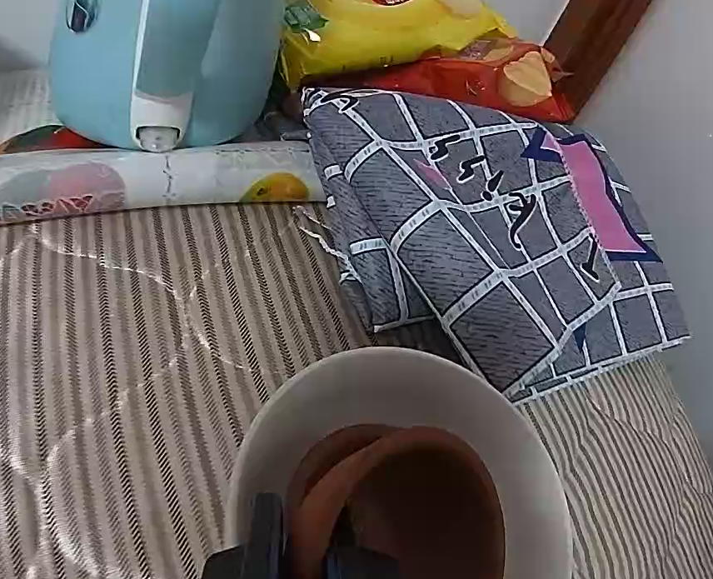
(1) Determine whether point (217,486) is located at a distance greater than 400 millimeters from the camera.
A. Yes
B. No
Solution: B. No
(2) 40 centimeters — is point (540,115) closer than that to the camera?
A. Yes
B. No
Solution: A. Yes
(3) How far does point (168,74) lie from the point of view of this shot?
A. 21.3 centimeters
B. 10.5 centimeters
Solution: A. 21.3 centimeters
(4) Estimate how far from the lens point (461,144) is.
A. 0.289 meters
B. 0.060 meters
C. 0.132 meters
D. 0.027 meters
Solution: A. 0.289 meters
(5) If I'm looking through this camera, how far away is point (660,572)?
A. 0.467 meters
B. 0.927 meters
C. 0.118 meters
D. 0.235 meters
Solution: D. 0.235 meters
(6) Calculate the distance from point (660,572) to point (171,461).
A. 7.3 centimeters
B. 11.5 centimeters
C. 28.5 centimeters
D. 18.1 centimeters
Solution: C. 28.5 centimeters
